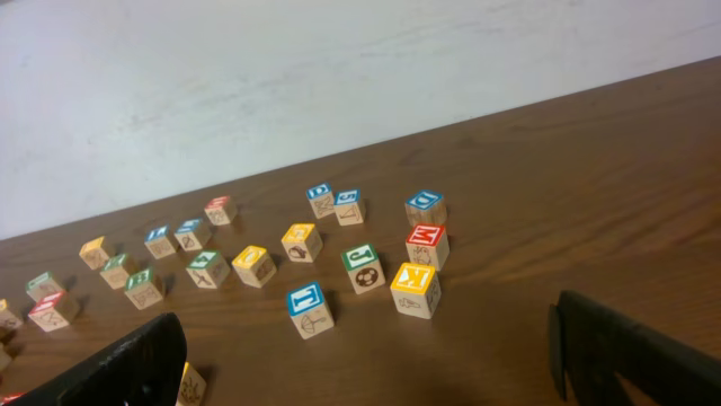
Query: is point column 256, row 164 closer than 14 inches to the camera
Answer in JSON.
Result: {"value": false}
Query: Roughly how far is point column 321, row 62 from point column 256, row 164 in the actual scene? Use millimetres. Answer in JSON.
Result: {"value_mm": 212}
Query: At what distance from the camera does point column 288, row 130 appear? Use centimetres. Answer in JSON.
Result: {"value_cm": 61.3}
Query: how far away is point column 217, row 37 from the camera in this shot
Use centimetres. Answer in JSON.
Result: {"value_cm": 53.9}
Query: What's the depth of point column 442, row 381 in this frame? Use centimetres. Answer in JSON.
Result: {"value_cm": 25.0}
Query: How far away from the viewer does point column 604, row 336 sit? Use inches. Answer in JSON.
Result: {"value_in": 2.9}
